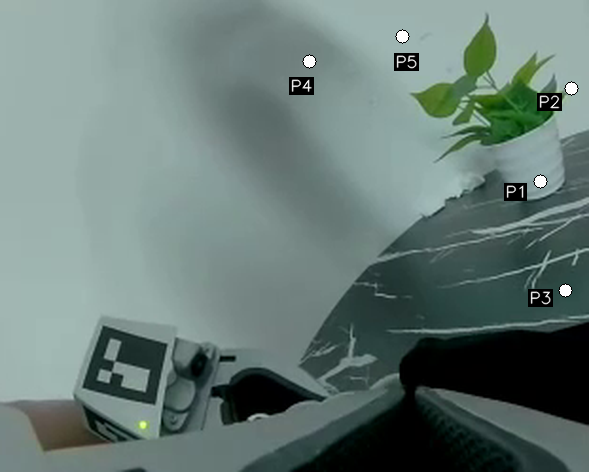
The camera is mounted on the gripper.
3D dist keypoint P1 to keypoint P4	0.41 metres.
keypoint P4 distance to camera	0.46 metres.
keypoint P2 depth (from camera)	0.40 metres.
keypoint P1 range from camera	0.27 metres.
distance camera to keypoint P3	0.16 metres.
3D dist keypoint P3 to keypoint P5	0.49 metres.
